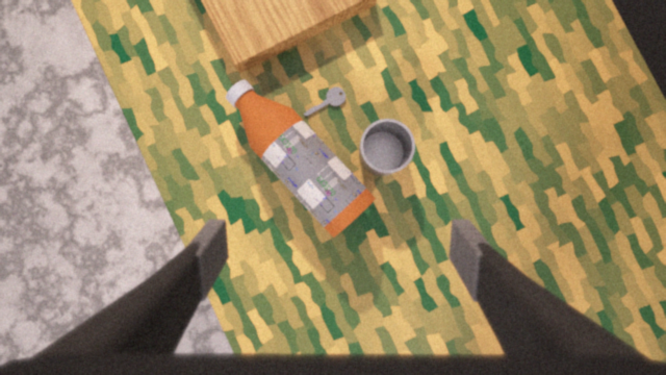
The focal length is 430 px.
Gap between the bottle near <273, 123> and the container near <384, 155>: 17 millimeters
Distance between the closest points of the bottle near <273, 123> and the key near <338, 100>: 17 millimeters
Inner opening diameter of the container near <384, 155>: 51 millimeters
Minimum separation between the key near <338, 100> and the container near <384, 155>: 47 millimeters
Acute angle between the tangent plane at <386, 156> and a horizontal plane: 0°
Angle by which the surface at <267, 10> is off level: 0°
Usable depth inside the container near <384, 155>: 49 millimeters
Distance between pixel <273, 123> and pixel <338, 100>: 99 millimeters
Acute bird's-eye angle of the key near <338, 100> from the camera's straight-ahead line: 57°
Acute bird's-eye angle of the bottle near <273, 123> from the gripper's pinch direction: 47°
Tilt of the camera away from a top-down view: 4°
